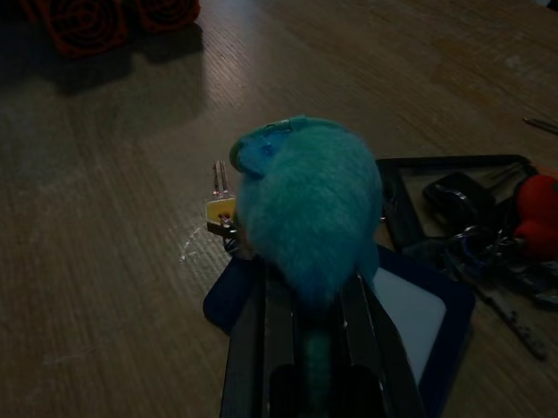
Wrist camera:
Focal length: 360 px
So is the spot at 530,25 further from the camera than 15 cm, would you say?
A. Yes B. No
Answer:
A
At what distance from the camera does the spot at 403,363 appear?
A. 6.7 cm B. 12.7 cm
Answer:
A
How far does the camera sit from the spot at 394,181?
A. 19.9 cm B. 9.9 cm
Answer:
A
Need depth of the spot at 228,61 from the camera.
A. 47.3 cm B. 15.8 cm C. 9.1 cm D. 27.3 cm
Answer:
D
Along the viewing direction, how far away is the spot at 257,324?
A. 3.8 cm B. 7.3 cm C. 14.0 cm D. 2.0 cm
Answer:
B
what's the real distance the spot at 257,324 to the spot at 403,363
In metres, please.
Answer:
0.029 m.
